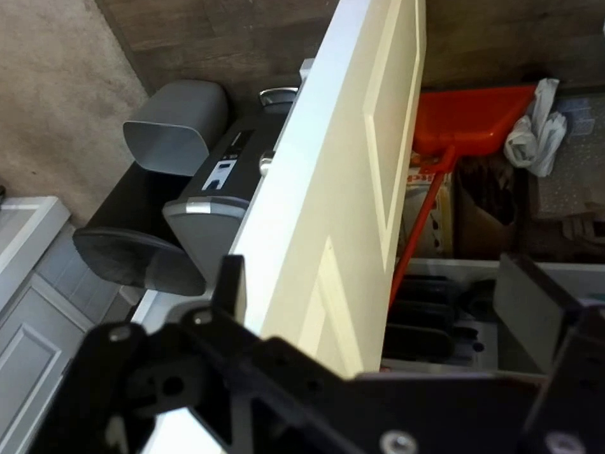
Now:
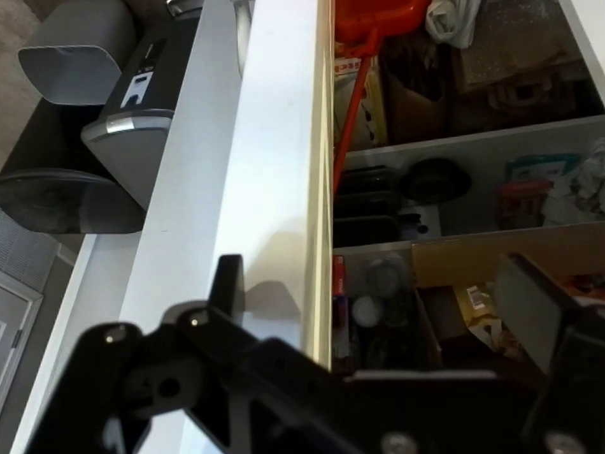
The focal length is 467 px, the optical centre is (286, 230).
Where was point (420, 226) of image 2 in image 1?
[476, 343]
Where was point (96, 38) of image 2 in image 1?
[191, 120]
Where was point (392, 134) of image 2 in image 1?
[458, 246]
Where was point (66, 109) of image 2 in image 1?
[155, 175]
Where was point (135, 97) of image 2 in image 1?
[217, 182]
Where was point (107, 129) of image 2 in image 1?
[187, 208]
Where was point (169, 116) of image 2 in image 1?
[243, 207]
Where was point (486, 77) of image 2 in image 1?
[563, 208]
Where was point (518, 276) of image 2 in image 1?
on the gripper
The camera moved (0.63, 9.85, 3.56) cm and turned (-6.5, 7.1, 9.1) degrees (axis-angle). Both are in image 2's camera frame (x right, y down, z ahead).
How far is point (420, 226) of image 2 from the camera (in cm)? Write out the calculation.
In image 1: (476, 343)
Lens distortion: small
Without the rotation = (476, 343) rotated by (6.5, -7.1, -9.1) degrees = (419, 260)
Shift in y = 260 − 226 = 34 px
Pixels from centre = 260 − 230 = 30 px
Depth = (focal length × move down − pixels from centre × move ahead) / shift = (467 × 9.85 − 30 × 3.56) / 34 = (4599.95 − 106.8) / 34 = 4493.15 / 34 = 132.2 cm
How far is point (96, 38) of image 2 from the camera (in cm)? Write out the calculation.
In image 1: (191, 120)
Lens distortion: small
Without the rotation = (191, 120) rotated by (6.5, -7.1, -9.1) degrees = (103, 80)
Shift in y = 80 − 38 = 42 px
Pixels from centre = 80 − 230 = -150 px
Depth = (focal length × move down − pixels from centre × move ahead) / shift = (467 × 9.85 − (-150) × 3.56) / 42 = (4599.95 − (-534)) / 42 = 5133.95 / 42 = 122.2 cm
